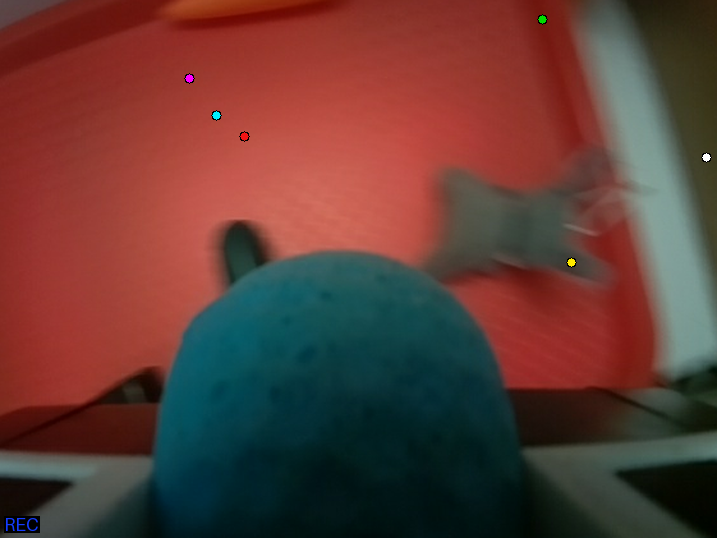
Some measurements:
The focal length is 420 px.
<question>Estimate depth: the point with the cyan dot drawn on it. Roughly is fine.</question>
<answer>I'd say 9 in.</answer>
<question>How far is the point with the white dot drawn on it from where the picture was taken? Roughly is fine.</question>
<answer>Roughly 9 in from the viewpoint.</answer>
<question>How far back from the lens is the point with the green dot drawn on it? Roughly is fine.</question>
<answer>About 9 in from the camera.</answer>
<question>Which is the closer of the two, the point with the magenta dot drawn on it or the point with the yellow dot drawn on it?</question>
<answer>The closer one is the point with the yellow dot drawn on it.</answer>
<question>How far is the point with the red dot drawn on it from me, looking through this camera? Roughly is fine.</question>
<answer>Estimated at 9 in.</answer>
